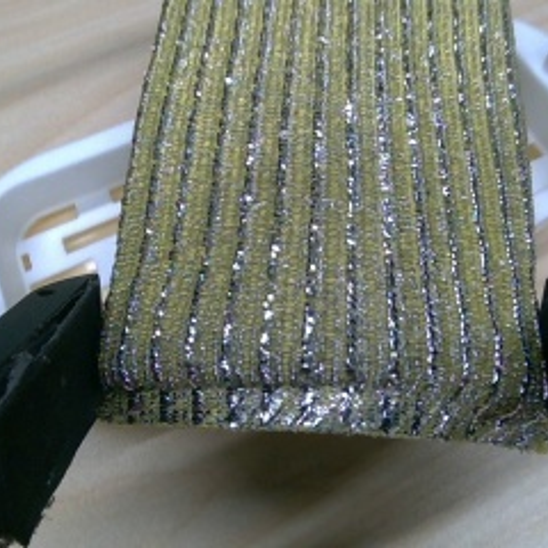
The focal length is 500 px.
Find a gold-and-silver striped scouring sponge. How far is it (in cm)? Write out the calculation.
Position in the image: (323, 302)
Edges: (122, 223), (530, 223)
Size in pixels = 530 − 122 = 408 px
Physical size ≈ 7.3 cm
Depth = focal length × physical size / size in pixels = 500 × 7.3 / 408 = 8.9 cm
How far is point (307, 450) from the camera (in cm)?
12.2
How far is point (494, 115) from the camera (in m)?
0.094
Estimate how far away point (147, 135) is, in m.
0.095
